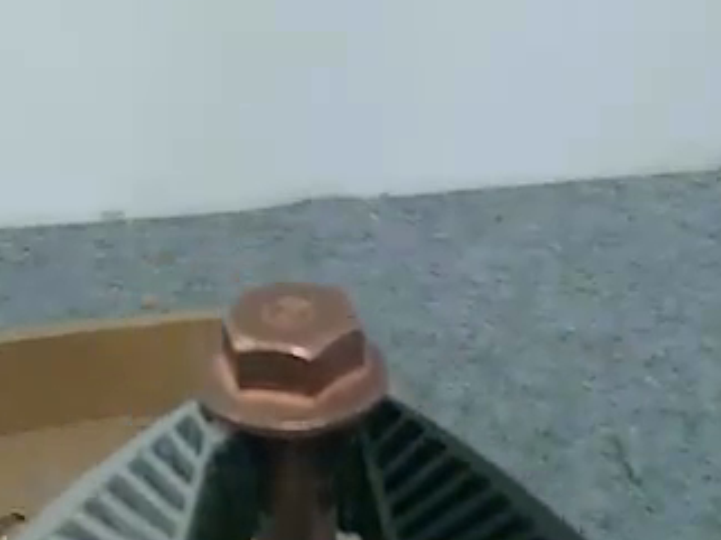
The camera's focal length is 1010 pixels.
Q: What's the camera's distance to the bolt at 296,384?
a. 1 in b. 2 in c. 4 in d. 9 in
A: c. 4 in
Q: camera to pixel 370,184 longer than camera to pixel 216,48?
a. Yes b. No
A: a. Yes
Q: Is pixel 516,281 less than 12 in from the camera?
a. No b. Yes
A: a. No
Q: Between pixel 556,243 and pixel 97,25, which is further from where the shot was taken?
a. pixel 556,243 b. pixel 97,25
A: a. pixel 556,243
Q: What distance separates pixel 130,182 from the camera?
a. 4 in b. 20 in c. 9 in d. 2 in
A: b. 20 in
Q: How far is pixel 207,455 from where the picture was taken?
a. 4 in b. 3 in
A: a. 4 in
